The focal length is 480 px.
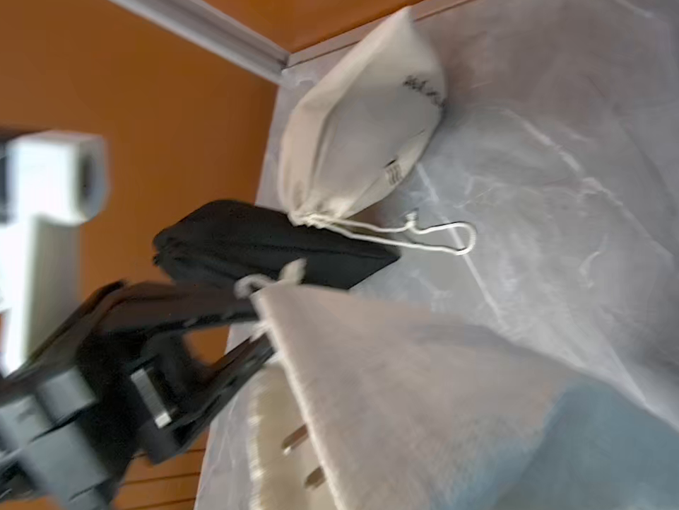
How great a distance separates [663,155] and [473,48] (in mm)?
238

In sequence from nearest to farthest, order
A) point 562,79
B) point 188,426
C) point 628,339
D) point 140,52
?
point 188,426
point 628,339
point 562,79
point 140,52

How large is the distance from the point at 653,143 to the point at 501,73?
0.565 ft

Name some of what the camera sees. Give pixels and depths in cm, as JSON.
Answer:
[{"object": "closed cream bag", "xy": [368, 135], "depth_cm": 43.5}, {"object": "black bag", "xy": [266, 252], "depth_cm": 47.6}]

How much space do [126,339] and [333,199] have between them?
0.870 feet

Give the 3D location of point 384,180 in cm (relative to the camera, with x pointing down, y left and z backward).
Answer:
(-7.2, -4.9, -48.2)

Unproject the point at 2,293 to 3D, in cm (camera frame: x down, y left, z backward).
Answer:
(1.4, 12.9, -21.2)

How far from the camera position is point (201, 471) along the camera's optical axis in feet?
2.544

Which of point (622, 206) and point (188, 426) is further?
point (622, 206)

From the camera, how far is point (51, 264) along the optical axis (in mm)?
216

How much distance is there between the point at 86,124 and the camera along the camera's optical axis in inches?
27.92

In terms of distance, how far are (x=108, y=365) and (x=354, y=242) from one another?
0.318m

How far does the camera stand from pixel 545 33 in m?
0.419

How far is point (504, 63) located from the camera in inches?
17.79

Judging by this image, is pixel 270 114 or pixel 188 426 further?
pixel 270 114

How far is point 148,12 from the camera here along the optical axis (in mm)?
735

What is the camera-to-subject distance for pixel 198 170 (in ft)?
2.622

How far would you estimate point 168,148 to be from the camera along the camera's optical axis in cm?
77.2
